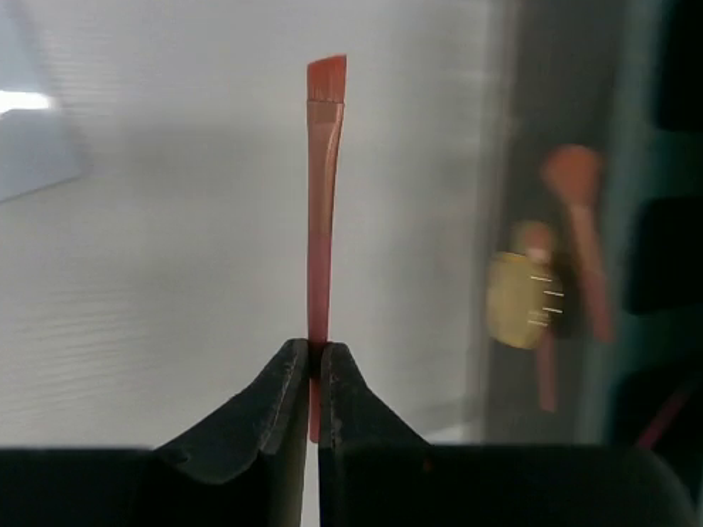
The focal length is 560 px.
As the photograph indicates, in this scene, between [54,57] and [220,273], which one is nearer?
[54,57]

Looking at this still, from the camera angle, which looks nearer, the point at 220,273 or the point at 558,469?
the point at 558,469

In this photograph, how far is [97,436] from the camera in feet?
0.89

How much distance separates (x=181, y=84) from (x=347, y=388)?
0.686 feet

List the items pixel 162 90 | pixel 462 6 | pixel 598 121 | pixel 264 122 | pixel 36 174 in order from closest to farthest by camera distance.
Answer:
1. pixel 36 174
2. pixel 162 90
3. pixel 264 122
4. pixel 598 121
5. pixel 462 6

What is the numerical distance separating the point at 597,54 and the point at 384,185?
135 millimetres

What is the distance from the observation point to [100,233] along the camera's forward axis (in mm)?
257

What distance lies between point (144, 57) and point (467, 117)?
0.647 feet

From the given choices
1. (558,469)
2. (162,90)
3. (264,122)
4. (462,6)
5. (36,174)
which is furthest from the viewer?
(462,6)

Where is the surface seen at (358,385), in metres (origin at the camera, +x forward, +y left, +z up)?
(0.107, -0.001, -0.024)

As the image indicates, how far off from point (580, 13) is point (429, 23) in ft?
0.27

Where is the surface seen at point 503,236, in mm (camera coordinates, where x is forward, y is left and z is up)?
(384, -104, 18)

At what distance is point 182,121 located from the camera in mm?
267

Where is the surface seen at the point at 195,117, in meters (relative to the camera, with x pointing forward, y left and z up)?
(0.270, 0.076, 0.071)

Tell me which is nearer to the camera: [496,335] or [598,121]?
[496,335]

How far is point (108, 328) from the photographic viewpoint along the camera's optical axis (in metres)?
0.27

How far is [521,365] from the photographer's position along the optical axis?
374 mm

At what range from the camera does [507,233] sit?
0.38 meters

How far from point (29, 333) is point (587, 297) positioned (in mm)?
293

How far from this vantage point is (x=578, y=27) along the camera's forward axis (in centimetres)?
31.6

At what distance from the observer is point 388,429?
85mm

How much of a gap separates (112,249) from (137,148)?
0.160 ft

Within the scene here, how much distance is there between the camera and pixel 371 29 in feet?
1.02
